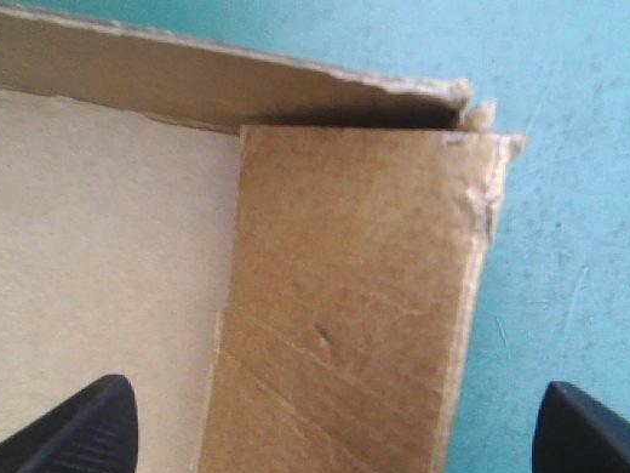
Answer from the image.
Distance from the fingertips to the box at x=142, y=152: 14.9 cm.
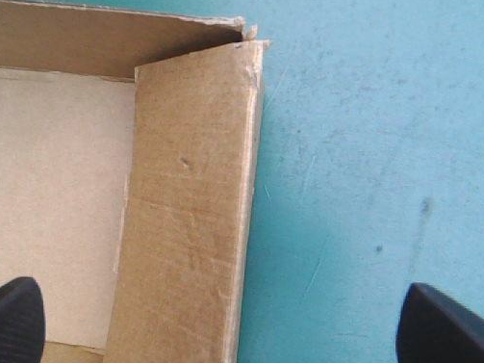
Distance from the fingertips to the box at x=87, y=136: 22.3 cm.
